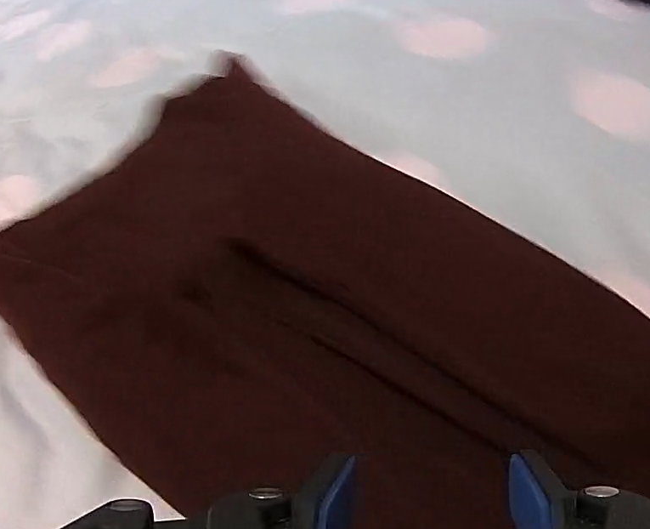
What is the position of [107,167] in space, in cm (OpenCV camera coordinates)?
(-14.2, -6.3, 39.4)

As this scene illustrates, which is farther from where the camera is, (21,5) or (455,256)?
(21,5)

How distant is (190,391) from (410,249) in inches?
4.73

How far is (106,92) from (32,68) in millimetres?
145

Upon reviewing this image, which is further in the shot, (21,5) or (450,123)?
(21,5)

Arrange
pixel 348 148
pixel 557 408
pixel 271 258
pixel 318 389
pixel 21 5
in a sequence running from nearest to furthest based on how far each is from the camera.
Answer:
1. pixel 557 408
2. pixel 318 389
3. pixel 271 258
4. pixel 348 148
5. pixel 21 5

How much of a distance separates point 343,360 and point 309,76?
0.818 feet

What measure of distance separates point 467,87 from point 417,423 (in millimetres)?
253

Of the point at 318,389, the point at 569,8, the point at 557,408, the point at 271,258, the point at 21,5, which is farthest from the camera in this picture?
the point at 21,5

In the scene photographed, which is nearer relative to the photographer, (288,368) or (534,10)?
(288,368)

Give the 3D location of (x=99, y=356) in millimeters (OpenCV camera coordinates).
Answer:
(-106, 41, 283)

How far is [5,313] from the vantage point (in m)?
0.295

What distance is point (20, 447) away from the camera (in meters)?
0.265

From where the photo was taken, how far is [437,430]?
236 mm

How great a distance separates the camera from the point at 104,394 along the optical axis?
0.267m

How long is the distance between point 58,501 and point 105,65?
398mm

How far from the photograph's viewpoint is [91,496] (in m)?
0.244

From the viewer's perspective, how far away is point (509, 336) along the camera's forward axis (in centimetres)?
25.4

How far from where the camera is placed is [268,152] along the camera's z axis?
0.371m

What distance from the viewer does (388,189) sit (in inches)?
12.98

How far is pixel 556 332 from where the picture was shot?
24.9 centimetres

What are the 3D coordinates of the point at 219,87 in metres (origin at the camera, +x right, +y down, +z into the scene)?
(-0.075, -0.122, 0.425)

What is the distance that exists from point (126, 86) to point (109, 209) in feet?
0.548
